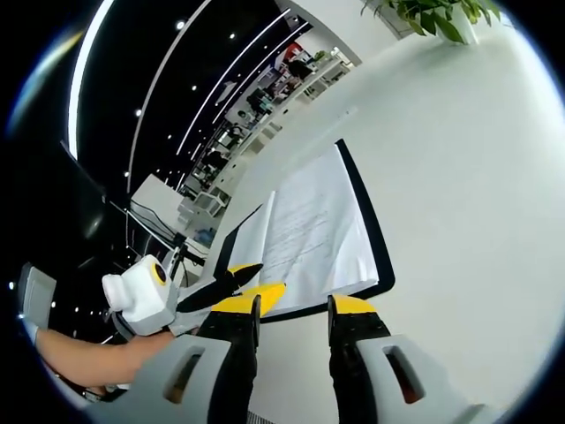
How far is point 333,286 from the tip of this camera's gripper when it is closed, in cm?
5.9

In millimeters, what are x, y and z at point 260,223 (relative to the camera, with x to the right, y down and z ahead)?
(-67, 18, 418)

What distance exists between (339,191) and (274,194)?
20.6cm

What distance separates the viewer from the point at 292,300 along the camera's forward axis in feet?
0.676

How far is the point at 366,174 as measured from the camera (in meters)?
0.244

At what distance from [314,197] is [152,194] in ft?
16.064

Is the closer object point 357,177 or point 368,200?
point 368,200

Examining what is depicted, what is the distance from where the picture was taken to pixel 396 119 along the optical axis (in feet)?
0.822

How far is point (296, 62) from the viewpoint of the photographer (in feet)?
10.636

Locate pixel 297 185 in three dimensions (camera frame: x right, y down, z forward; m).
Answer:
(0.014, -0.061, 0.375)

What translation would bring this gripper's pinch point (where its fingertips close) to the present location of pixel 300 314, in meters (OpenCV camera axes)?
(0.008, 0.053, 0.070)

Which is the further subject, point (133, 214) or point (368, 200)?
point (133, 214)

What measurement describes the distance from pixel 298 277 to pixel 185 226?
4.436 metres

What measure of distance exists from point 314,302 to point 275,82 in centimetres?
528.5

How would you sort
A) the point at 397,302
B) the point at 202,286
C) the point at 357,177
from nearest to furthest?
the point at 397,302, the point at 202,286, the point at 357,177

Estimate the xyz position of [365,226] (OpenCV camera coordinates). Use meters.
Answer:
(0.081, 0.011, 0.192)

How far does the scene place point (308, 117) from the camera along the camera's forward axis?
711 millimetres

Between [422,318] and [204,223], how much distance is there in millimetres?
4032

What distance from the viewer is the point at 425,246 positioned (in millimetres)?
129

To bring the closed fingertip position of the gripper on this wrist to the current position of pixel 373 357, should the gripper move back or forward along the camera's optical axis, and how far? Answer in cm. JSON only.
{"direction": "back", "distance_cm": 7.6}

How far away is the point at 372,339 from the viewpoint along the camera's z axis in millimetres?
61

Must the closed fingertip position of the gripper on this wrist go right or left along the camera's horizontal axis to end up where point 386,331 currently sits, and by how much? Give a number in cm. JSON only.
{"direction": "right", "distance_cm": 4.0}

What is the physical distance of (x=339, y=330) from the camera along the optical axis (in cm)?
7.3

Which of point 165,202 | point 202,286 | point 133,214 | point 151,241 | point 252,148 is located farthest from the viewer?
point 165,202

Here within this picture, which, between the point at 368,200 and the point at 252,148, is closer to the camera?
the point at 368,200

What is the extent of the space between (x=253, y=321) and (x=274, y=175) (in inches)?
21.06

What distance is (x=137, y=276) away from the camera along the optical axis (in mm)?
131
